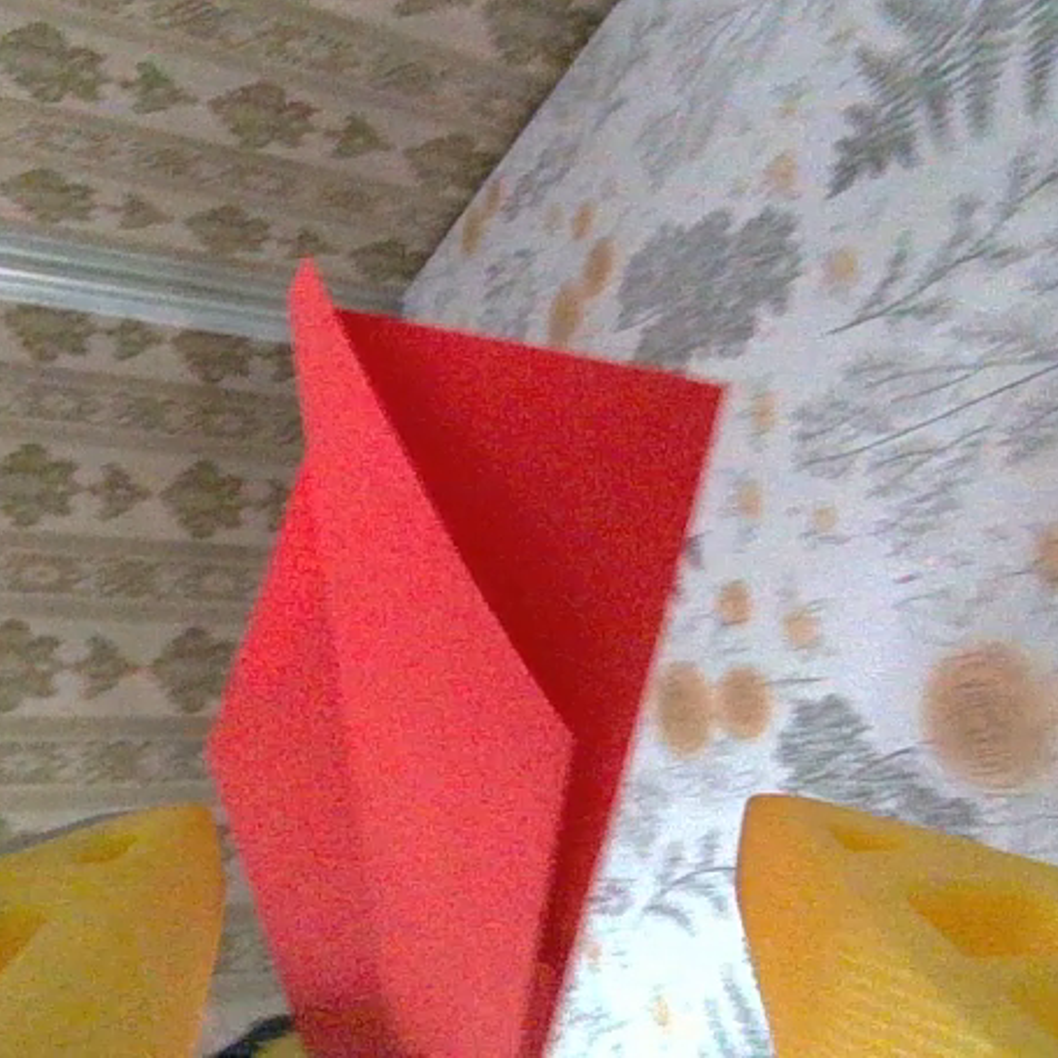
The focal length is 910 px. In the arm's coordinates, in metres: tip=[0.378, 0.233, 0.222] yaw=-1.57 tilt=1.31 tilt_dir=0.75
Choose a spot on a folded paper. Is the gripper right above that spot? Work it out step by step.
Folded paper: pixel (442, 687)
Where the gripper would land: right of the image
Offset right in the image ≈ -0.051 m
Offset up in the image ≈ 0.024 m
Image right, in the arm's axes = (cos(yaw), sin(yaw)) = (cos(-1.57), sin(-1.57)) = (0.001, -1.000)
Image up, in the arm's axes = (-sin(yaw), cos(yaw)) = (1.000, 0.001)
Move = offset right × image right + offset up × image up = -0.051 × (0.001, -1.000) + 0.024 × (1.000, 0.001) = (0.024, 0.051) m
Target = tip + move = (0.378, 0.233) + (0.024, 0.051) = (0.402, 0.284) m
Distance to move = √(0.024² + 0.051²) = 0.056 m
Lined up (within 0.02 m)? 0.056 ≥ 0.02, so no
